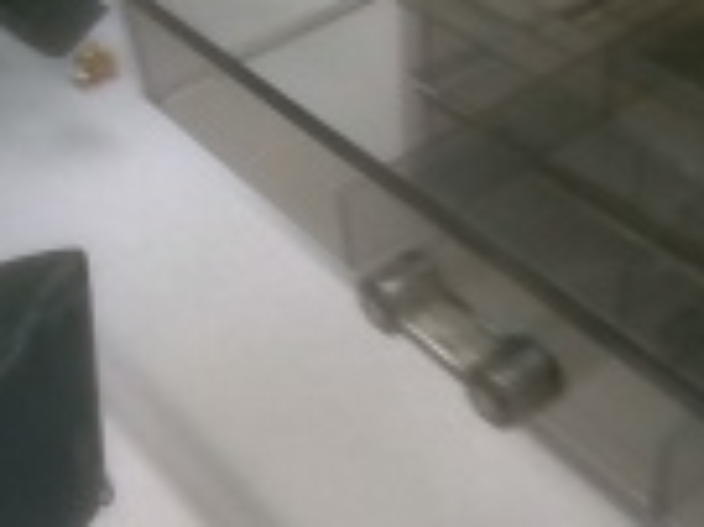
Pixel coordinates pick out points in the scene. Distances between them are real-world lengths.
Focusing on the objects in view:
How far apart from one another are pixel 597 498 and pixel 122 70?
22.9 centimetres

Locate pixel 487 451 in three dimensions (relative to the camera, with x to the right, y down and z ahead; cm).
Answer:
(3.1, 4.2, 25.6)

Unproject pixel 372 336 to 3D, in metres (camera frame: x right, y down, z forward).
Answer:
(0.006, 0.018, 0.286)

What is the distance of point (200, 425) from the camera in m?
0.27

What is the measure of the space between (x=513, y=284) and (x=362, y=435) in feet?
0.36

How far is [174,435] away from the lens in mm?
266

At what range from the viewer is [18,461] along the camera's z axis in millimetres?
80

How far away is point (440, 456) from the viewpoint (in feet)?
0.84

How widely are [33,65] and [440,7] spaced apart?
0.576 ft

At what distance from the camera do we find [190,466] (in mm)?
258

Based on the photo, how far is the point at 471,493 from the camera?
24.7cm

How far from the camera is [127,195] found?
1.103ft

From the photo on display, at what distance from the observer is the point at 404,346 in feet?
0.93

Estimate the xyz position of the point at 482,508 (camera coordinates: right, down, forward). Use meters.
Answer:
(0.028, 0.053, 0.244)

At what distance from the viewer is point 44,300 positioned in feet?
0.28
